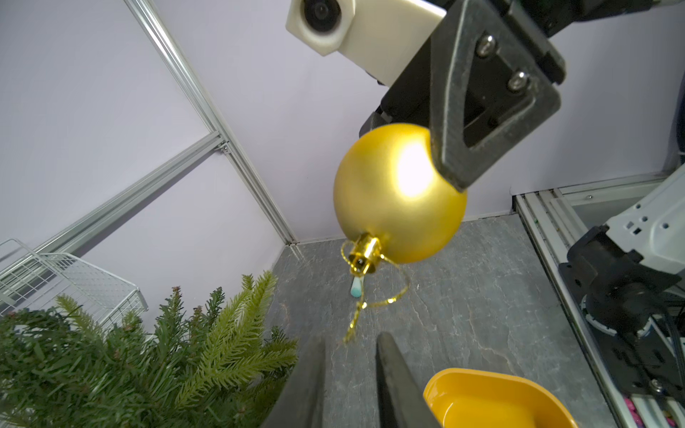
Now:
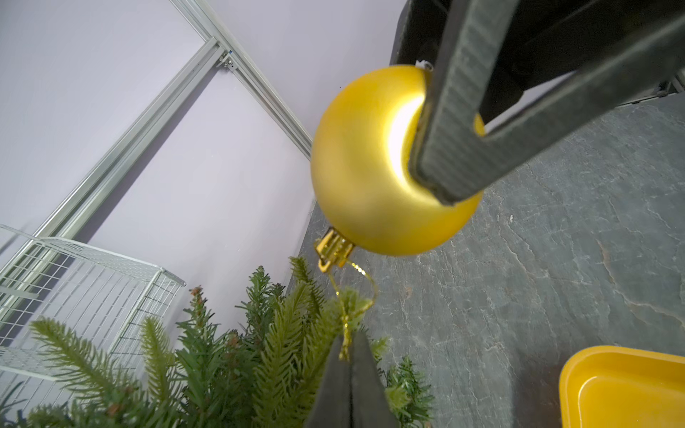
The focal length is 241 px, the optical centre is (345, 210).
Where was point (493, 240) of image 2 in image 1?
[404, 302]
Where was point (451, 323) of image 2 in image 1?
[367, 368]
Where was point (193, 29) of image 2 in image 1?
[204, 124]
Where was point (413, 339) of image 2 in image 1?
[335, 384]
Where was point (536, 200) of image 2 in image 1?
[434, 274]
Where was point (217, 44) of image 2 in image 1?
[219, 135]
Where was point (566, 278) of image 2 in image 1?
[447, 331]
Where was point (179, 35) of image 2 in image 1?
[193, 126]
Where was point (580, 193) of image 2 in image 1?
[460, 271]
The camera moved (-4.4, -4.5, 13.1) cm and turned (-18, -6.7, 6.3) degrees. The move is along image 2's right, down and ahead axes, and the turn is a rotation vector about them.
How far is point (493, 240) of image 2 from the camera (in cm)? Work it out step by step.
Match in image 1: (404, 302)
Lens distortion: small
With the camera's turn undone = (404, 302) rotated by (18, 6.7, -6.3) degrees = (436, 216)
Disparity in x = 436 - 493 = -57 px
Pixels from centre = 436 - 345 = 91 px
Depth = (focal length * move right - pixels from centre * move ahead) / disparity = (241 * (-4.4) - 91 * 13.1) / (-57) = (-1060.4 - 1192.1) / (-57) = -2252.5 / (-57) = 39.5 cm
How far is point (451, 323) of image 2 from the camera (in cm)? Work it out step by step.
Match in image 1: (367, 368)
Lens distortion: small, but non-square pixels can throw off triangulation
Estimated depth: about 36.4 cm
